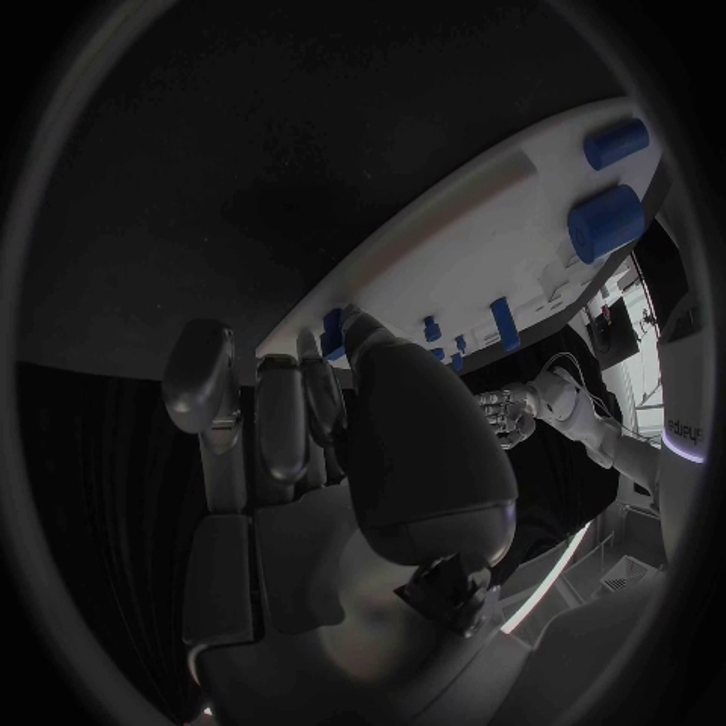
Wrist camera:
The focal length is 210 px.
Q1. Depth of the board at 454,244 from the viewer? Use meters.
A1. 0.095 meters.

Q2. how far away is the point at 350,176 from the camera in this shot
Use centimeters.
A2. 7.6 centimeters or so.

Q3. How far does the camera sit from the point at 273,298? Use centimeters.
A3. The point at 273,298 sits about 13.2 centimeters away.

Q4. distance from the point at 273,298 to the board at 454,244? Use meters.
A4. It's about 0.117 meters.

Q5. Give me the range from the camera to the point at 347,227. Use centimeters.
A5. 10.1 centimeters, roughly.

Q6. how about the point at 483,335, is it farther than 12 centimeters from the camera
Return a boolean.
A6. True

